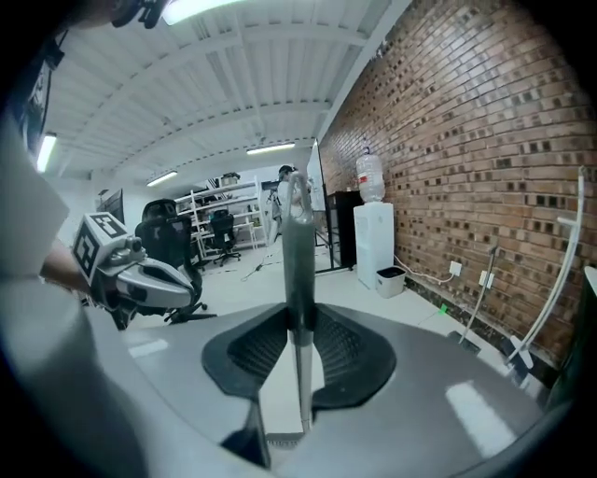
What distance is the surface at column 188, row 250 from the camera at in centimeters? Return JSON.
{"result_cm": 100.8}

More than 70 cm between the camera and the surface at column 357, row 164? Return JSON.
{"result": true}

depth from camera for the handle located at column 297, row 251
Measure in centimeters. Return JSON.
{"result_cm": 9.3}

Less than 40 cm between the lens and the surface at column 415, row 316? Return JSON.
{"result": false}

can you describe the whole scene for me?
a wide fisheye camera looks over a grey surface and a pair of black ribbed gripper fingers, with an upright dark object between them. on the left there's another handheld device with black and white square markers, and behind it are black office chairs and white shelves. a brick wall runs along the right side, with a water dispenser and a small bin next to it, under a white ceiling with strip lights.

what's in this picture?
it's a fisheye view of a workshop or office-like room, with dark gripper jaws around an upright greenish-grey object in the foreground and a brick wall on the right.

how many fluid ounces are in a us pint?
there are 16 us fluid ounces in a us pint.

